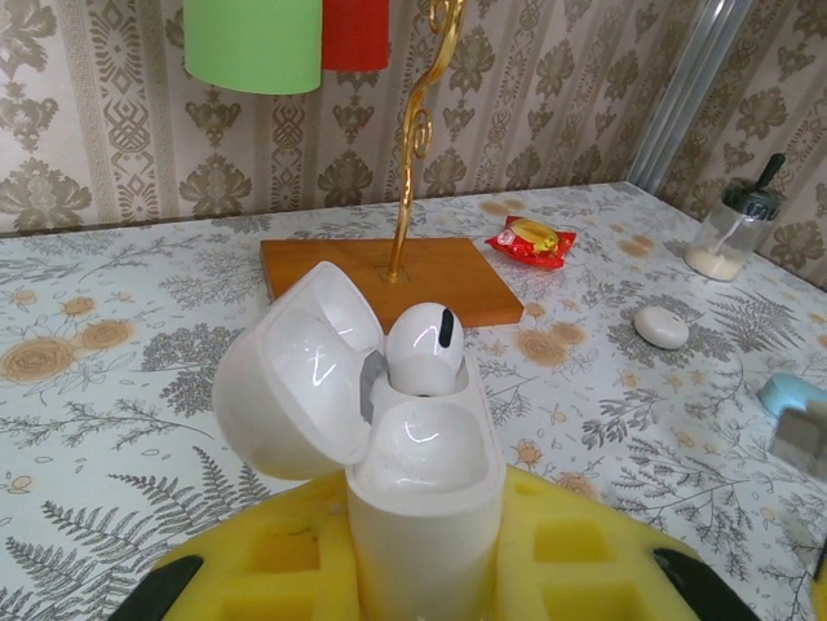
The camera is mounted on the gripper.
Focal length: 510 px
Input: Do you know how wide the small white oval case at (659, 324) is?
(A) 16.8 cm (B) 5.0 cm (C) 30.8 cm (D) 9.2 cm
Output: B
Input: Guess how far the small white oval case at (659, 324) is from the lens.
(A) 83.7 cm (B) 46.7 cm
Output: B
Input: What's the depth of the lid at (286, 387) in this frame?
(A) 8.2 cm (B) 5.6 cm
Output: B
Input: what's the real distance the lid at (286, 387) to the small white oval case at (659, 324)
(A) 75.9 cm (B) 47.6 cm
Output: B
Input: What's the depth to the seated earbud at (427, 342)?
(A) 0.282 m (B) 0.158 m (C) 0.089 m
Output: C
